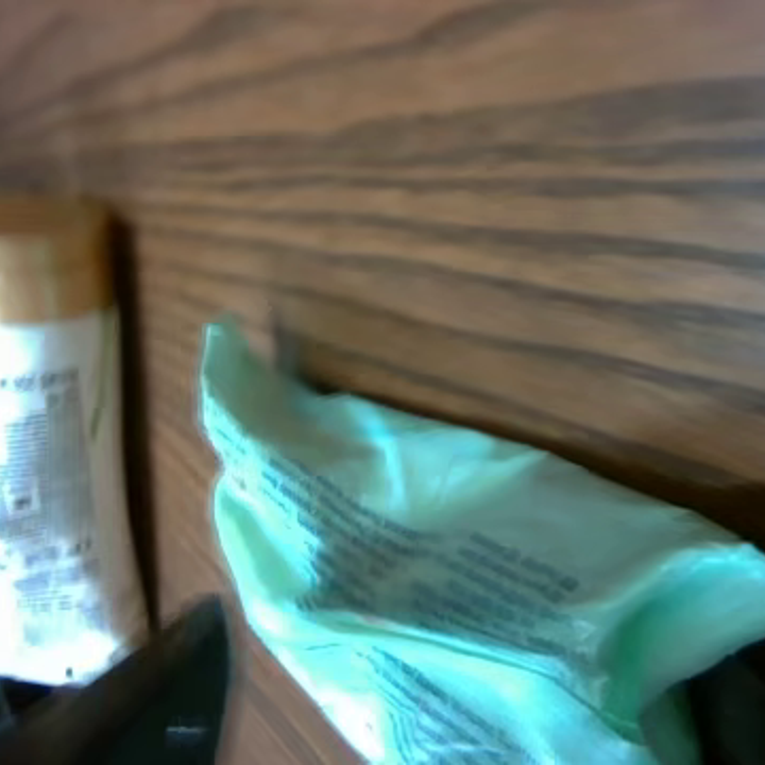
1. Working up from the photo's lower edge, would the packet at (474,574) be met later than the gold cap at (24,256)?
no
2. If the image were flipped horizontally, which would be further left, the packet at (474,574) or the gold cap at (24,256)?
the packet
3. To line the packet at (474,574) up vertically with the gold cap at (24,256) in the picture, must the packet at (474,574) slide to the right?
no
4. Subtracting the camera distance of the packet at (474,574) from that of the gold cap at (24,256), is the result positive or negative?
positive
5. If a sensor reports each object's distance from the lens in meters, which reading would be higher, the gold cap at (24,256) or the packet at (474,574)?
the gold cap
